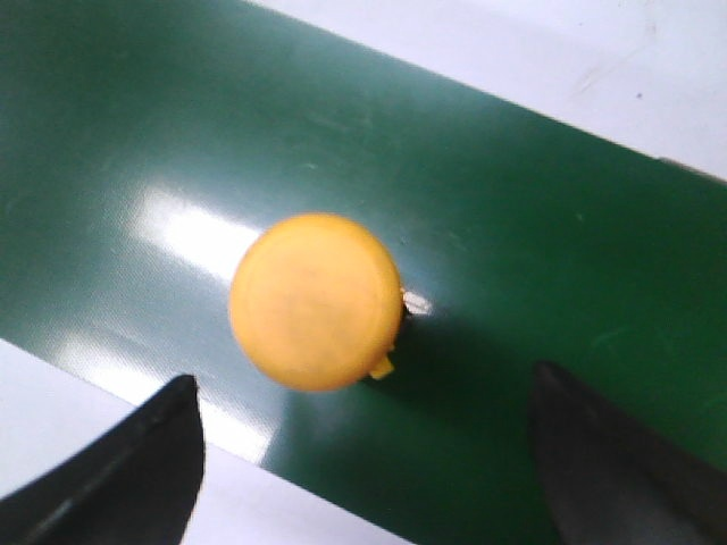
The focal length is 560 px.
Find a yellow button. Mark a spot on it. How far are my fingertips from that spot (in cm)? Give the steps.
Where the fingertips would meet: at (374, 412), depth ≈ 11.7 cm
Yellow button: at (316, 303), depth ≈ 10.1 cm
Ahead = object depth − fingertip depth = 10.1 − 11.7 = -1.6 cm
Right of the fingertips ≈ -1.1 cm
Down from the fingertips ≈ -2.4 cm
Straight-line distance = √(ahead² + right² + down²) = √((-1.6)² + (-1.1)² + (-2.4)²) = 3.1 cm
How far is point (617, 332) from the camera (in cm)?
18.5
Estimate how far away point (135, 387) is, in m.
0.193
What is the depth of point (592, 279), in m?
0.187
